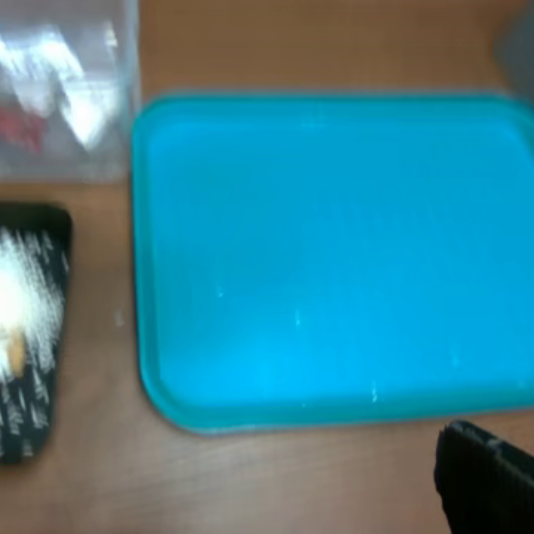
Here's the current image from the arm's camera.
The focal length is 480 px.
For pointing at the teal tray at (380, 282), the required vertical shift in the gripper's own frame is down.
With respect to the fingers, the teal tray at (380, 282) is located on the right.
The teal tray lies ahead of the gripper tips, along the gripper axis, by 28.4 centimeters.
